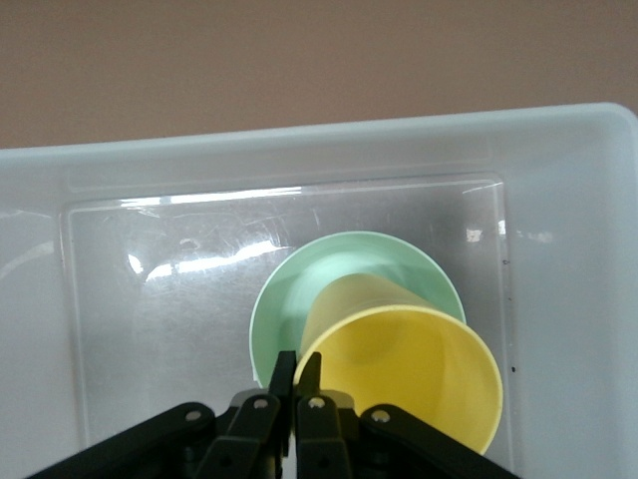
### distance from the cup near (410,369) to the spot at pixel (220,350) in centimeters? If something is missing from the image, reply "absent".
12.7 cm

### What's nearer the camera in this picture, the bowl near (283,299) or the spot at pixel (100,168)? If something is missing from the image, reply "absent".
the spot at pixel (100,168)

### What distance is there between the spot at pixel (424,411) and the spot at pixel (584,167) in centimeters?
13.9 cm

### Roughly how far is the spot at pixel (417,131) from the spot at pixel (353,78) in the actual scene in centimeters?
11.5 cm

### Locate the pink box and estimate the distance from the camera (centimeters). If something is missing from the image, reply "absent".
absent

